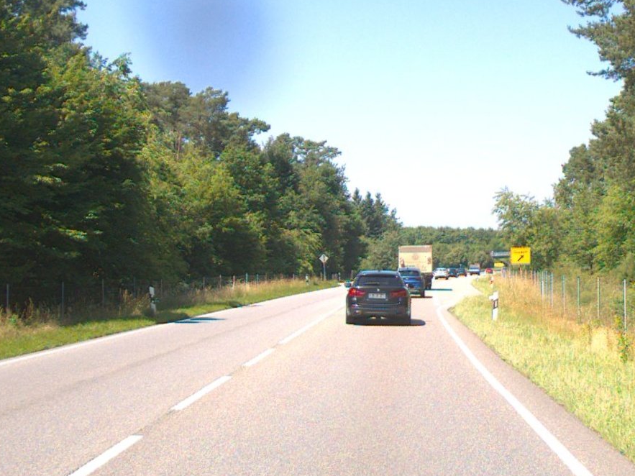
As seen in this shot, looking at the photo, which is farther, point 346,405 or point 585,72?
point 585,72

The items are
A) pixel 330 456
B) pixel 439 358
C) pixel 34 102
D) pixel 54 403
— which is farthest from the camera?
pixel 34 102

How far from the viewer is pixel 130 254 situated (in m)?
53.2

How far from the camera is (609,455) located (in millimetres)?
9640

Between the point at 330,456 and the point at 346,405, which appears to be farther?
the point at 346,405

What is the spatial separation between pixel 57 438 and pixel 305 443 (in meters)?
2.25

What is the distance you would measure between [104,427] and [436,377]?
660 cm

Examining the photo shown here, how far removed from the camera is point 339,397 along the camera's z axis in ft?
46.5

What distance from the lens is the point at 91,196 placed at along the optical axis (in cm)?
4233

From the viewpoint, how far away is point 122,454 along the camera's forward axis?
976cm

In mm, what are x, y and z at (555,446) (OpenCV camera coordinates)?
(2108, 1759, 10115)

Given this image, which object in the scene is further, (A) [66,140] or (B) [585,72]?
(B) [585,72]

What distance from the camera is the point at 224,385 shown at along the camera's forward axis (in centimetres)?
1547

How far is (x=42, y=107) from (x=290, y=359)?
17.4 meters

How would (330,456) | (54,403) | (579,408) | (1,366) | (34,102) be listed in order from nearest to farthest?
(330,456) → (579,408) → (54,403) → (1,366) → (34,102)

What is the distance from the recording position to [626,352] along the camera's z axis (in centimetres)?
1901

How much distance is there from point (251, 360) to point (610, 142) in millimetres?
16731

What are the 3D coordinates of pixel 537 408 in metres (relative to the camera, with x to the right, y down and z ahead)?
(2.50, 1.84, 13.02)

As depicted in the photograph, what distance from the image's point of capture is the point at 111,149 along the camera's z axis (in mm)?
44124

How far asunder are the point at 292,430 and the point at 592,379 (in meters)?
5.43

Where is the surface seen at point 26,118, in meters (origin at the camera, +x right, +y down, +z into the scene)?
(-8.24, -3.22, 33.94)

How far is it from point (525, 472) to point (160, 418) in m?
4.58

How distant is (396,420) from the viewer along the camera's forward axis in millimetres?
11956
